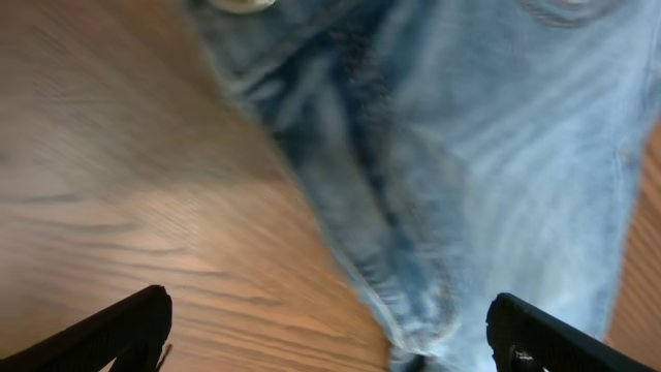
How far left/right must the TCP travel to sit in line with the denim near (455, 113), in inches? 2.9 inches to the right.
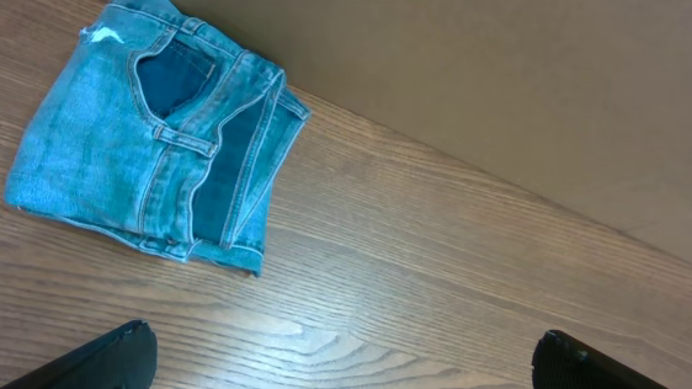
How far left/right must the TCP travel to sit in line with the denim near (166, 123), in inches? 5.8 inches to the left.
